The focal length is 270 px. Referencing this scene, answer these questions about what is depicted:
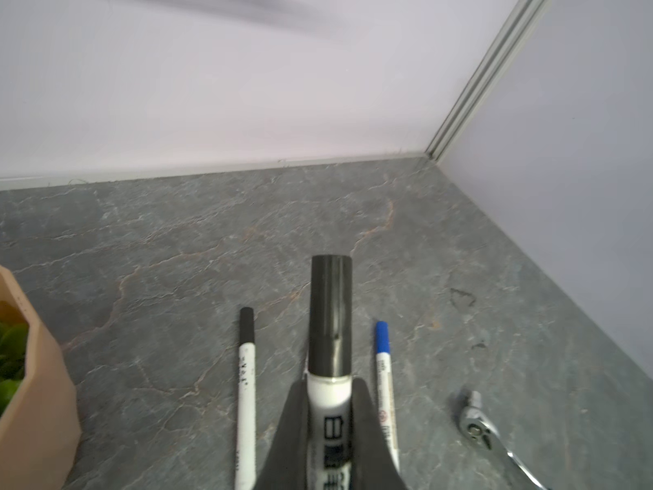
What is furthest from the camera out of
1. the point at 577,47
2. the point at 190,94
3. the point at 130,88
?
the point at 577,47

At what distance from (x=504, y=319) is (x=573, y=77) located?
41.8cm

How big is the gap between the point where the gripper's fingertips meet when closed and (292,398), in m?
0.023

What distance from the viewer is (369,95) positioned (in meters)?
0.476

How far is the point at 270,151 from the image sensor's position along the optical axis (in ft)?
1.456

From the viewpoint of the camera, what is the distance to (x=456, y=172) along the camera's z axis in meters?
0.671

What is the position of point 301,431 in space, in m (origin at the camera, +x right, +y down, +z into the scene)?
(-0.006, 0.041, 0.065)

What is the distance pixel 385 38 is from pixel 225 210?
1.119 feet

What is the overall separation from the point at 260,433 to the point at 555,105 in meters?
0.666

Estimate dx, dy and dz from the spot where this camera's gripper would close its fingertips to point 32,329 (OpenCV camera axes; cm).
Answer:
(-12.3, -1.6, 2.1)

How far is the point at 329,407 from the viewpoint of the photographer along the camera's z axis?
0.073 m

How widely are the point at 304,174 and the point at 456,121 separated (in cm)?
41.5

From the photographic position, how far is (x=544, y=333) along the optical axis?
0.408m

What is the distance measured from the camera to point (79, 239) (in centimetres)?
26.7

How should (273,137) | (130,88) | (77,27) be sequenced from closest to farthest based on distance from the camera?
(77,27) → (130,88) → (273,137)

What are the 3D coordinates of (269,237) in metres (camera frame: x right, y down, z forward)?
(-0.071, -0.009, 0.346)

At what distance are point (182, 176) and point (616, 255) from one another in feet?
2.298

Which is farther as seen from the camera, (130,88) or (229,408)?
(130,88)

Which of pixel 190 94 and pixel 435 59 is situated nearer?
pixel 190 94

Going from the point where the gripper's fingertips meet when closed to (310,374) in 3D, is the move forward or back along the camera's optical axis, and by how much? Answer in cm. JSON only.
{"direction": "back", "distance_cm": 1.9}

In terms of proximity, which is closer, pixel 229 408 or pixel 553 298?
pixel 229 408

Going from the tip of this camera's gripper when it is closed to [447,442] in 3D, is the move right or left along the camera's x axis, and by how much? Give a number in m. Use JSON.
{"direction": "right", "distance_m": 0.117}

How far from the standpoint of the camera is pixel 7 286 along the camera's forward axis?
0.417 ft

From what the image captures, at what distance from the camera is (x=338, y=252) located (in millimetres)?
368

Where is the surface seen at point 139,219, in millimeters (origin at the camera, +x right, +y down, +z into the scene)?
(-208, -27, 302)

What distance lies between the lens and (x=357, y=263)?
0.370 metres

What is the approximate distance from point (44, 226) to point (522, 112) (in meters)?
0.754
